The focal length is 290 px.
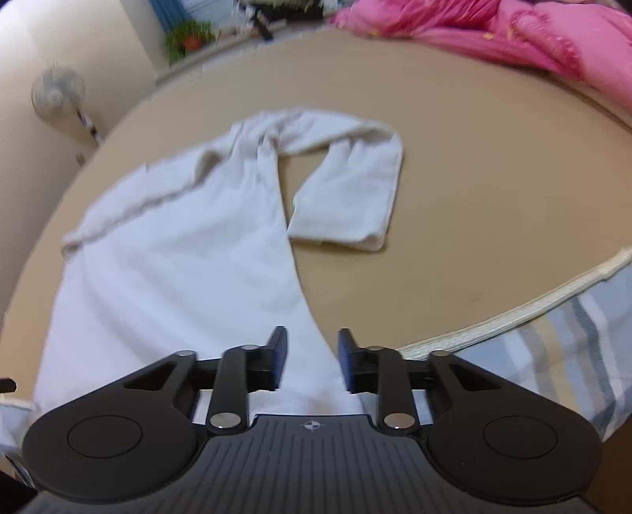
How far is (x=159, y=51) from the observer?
163.7 centimetres

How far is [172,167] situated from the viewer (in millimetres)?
517

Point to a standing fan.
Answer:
(59, 94)

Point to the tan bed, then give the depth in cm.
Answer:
(474, 178), 31.3 cm

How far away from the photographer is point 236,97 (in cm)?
71.7

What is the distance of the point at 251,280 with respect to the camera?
30.1 centimetres

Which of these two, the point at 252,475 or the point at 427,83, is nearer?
the point at 252,475

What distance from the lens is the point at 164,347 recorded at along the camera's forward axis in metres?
0.278

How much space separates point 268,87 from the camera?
691mm

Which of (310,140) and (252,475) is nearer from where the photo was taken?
(252,475)

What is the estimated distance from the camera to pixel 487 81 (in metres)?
0.479

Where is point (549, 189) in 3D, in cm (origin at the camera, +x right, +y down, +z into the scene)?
(28.9, -9.8, 27.3)

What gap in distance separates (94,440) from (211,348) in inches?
9.17

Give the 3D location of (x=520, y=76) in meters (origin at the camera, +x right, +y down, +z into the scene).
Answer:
(0.502, -0.467, 0.477)

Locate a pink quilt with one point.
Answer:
(525,35)

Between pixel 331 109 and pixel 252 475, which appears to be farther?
pixel 331 109

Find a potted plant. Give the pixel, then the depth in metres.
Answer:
(189, 33), 1.659 metres

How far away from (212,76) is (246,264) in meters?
1.154

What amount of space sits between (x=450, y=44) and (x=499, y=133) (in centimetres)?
52.9

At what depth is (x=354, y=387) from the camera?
9.5 cm

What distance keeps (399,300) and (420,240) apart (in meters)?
0.071
